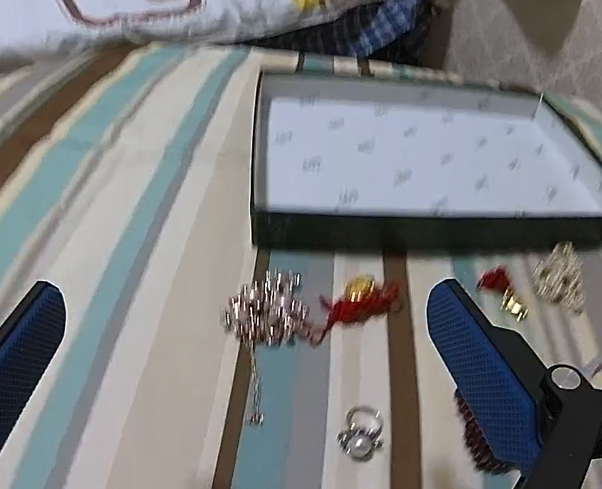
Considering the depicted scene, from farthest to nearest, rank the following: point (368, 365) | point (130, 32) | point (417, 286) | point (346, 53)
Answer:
1. point (346, 53)
2. point (130, 32)
3. point (417, 286)
4. point (368, 365)

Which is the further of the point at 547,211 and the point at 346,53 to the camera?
the point at 346,53

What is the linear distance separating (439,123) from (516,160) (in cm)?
9.0

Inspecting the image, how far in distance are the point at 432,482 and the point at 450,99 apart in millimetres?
380

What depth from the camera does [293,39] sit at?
0.801m

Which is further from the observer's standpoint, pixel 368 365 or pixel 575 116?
pixel 575 116

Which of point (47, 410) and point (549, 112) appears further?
point (549, 112)

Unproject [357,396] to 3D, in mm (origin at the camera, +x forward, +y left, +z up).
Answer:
(221, -31, -80)

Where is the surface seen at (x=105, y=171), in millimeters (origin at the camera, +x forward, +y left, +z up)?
(322, 155, 55)

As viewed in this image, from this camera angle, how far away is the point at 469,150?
393 millimetres

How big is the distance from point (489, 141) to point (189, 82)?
0.326m

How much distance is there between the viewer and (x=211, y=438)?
0.644 feet

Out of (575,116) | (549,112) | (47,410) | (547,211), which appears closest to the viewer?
(47,410)

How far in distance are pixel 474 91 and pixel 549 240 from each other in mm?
207

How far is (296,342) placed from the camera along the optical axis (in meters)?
0.241

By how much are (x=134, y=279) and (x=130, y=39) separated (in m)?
0.464

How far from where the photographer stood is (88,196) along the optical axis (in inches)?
11.82

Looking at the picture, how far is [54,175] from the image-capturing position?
31.2 cm

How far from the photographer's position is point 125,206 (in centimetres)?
29.8

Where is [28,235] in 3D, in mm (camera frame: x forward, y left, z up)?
(266, 189, -1)

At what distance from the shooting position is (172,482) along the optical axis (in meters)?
0.177

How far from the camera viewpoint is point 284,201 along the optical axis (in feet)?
1.043

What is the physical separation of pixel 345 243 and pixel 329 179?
78mm
